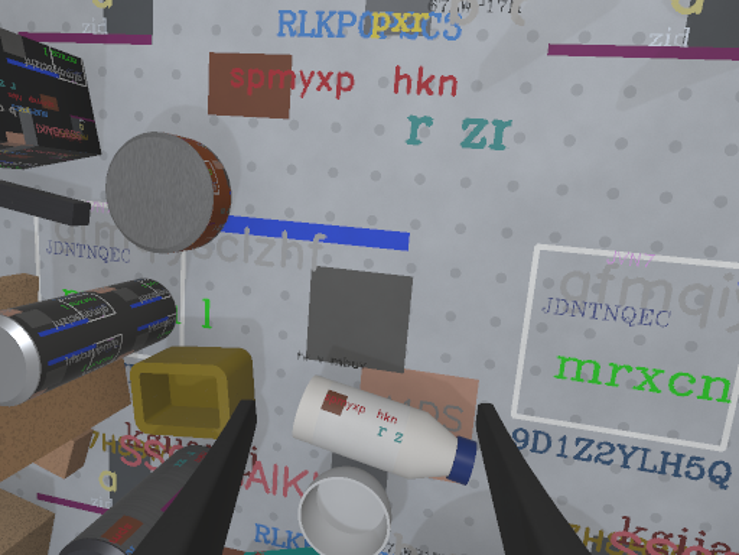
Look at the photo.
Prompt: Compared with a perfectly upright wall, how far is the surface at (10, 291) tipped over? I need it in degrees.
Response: 0°.

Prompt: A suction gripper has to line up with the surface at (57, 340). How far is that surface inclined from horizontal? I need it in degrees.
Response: 90°.

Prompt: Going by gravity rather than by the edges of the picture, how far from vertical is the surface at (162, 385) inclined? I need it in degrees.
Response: 2°.

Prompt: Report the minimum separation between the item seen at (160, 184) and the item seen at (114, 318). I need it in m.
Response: 0.030 m.

